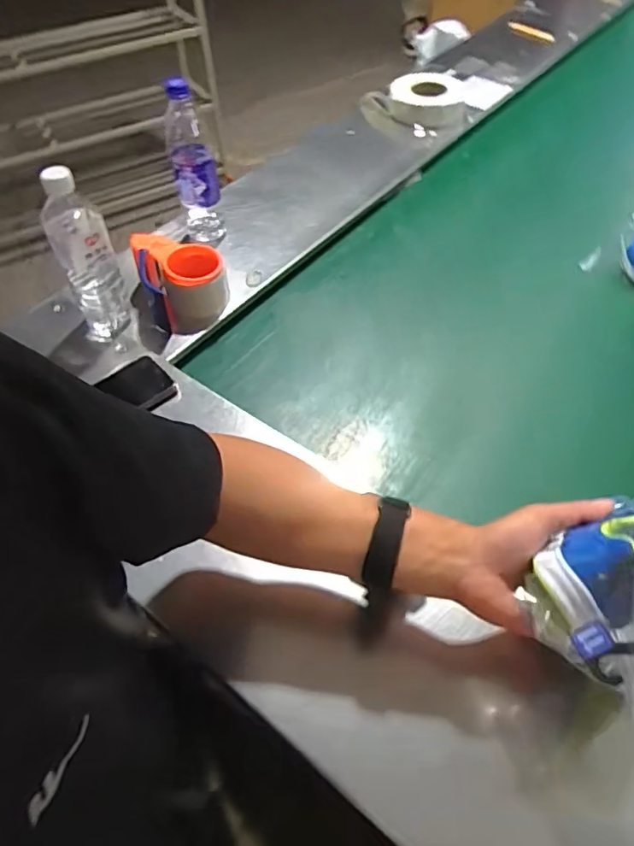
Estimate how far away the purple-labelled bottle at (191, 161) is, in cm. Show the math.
Endpoints: (171, 77), (214, 246)
True size ≈ 25.7 cm
Size in pixels = √((214 − 171)² + (246 − 77)²) = 174 px
Focal length ≈ 550 px
Distance from the camera = focal length × true size ÷ size in pixels = 550 × 25.7 ÷ 174 = 81.2 cm
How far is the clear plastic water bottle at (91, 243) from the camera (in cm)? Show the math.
Endpoints: (47, 167), (120, 334)
True size ≈ 23.3 cm
Size in pixels = √((120 − 47)² + (334 − 167)²) = 182 px
Distance from the camera = focal length × true size ÷ size in pixels = 550 × 23.3 ÷ 182 = 70.4 cm
